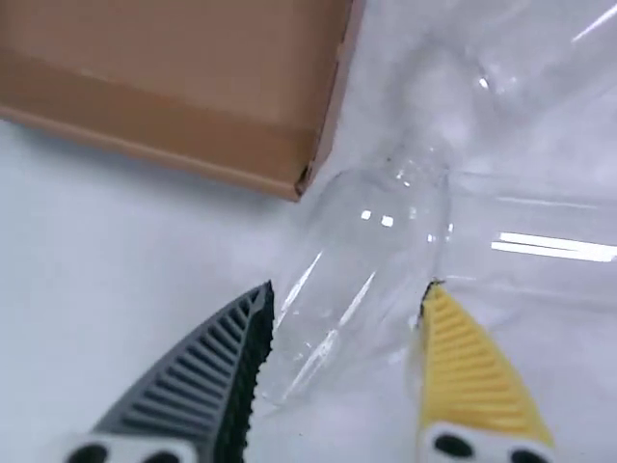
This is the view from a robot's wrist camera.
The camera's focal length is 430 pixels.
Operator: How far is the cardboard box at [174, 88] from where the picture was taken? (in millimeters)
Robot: roughly 174mm
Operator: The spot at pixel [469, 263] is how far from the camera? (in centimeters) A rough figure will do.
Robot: roughly 17cm
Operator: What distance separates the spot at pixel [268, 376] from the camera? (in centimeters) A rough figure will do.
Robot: roughly 22cm
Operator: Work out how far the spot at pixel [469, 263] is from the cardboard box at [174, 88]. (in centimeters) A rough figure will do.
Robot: roughly 14cm
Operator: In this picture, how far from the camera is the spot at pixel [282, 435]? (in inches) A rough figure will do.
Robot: roughly 9in
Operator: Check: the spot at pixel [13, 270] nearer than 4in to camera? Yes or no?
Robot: no
